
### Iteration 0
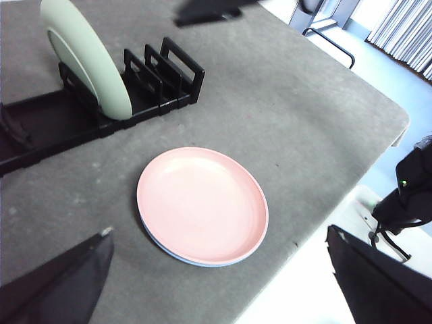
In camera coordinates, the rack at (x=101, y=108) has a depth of 18 in.

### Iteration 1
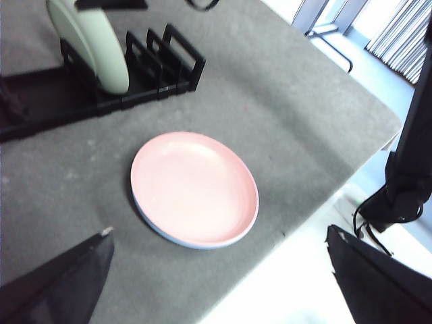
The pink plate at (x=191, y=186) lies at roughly 19 in from the camera.
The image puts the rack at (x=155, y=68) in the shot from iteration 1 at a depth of 22 in.
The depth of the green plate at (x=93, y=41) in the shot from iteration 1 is 15 in.
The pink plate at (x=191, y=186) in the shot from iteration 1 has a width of 8 in.
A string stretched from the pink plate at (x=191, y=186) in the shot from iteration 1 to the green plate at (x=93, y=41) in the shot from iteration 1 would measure 10 in.
